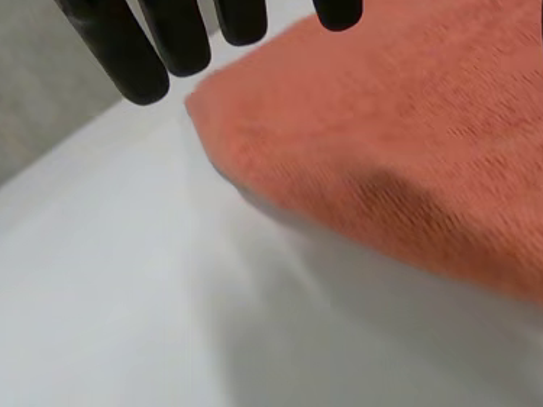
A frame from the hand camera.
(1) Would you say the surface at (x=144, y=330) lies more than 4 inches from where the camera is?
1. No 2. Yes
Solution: 2
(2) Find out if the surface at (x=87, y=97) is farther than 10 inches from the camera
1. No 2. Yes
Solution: 2
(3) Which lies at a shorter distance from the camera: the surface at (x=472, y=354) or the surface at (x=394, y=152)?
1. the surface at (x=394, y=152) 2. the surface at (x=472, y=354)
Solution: 2
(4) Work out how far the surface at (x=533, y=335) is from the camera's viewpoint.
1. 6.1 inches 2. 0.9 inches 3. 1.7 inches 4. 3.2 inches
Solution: 1
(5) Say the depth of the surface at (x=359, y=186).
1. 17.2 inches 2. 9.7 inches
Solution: 2
